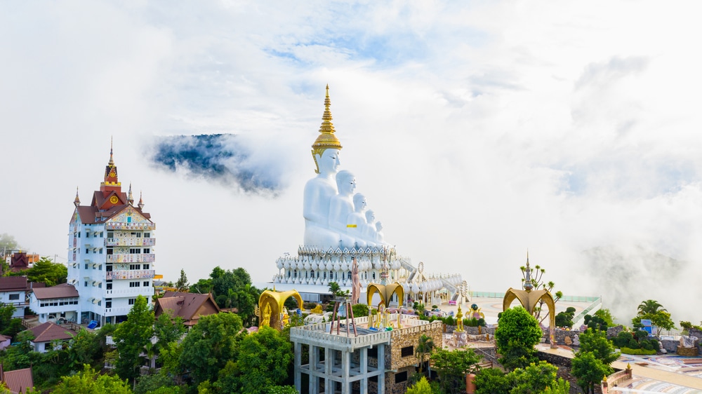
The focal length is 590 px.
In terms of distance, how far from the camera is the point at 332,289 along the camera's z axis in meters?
53.9

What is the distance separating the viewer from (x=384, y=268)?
62.7 metres

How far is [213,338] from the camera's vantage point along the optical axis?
34.9 metres

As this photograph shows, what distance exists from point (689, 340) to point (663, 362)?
3616 mm

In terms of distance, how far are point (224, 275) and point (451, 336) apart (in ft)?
79.2

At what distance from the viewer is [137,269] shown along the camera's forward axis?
49.7 metres

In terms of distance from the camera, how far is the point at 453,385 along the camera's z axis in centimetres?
3216

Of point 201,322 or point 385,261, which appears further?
point 385,261

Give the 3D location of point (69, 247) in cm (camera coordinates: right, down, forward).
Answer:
(-2574, 466, 5419)

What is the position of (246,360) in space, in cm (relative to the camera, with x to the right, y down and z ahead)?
(-586, 922, 3328)

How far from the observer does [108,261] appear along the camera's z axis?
47844 millimetres

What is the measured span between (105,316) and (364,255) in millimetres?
26418

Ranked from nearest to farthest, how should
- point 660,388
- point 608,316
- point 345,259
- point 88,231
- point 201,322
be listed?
point 660,388 < point 201,322 < point 608,316 < point 88,231 < point 345,259

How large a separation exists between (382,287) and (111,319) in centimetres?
2232

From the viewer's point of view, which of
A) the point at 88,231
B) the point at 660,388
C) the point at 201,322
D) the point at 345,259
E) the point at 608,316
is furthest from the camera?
the point at 345,259

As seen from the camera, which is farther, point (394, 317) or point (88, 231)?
point (88, 231)

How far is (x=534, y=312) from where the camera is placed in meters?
37.4

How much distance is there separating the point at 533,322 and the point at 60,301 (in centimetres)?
3864

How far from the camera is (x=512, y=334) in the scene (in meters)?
32.3

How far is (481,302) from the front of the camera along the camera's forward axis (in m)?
61.6

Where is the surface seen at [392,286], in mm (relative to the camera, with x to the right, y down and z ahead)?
(3112, 6782, 44844)

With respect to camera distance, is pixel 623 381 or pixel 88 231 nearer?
pixel 623 381

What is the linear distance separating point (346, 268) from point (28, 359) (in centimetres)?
3002
